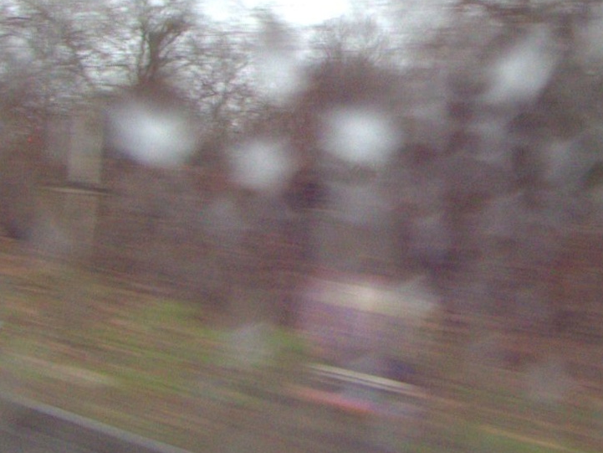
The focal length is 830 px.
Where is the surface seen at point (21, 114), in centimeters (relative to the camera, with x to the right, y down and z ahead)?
(-523, -202, 1605)

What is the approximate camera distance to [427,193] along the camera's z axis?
1064cm

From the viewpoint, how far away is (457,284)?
31.3ft

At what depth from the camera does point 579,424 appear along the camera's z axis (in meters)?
6.47

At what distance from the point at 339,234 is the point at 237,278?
1.56m

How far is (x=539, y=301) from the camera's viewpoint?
8.57 m

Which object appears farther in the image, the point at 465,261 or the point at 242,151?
the point at 242,151

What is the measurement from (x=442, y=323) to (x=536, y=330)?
3.26ft

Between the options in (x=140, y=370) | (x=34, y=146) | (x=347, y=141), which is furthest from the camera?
(x=34, y=146)

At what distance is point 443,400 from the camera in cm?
719

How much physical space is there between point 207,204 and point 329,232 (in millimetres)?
2675

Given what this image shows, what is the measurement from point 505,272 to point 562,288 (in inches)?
44.8

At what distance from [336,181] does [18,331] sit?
533cm

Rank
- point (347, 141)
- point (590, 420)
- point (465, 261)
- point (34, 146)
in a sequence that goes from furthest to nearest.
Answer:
point (34, 146)
point (347, 141)
point (465, 261)
point (590, 420)

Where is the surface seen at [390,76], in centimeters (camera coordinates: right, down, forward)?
(126, -202, 1159)

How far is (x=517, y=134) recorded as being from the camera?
1055 centimetres

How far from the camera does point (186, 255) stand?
11.0 m

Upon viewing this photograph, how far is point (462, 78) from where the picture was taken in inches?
408

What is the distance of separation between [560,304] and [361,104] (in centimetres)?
521

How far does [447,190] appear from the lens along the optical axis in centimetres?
1076

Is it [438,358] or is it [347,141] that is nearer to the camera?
[438,358]

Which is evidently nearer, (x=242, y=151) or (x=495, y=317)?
(x=495, y=317)

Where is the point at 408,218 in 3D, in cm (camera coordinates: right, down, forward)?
(141, -11, 1071)
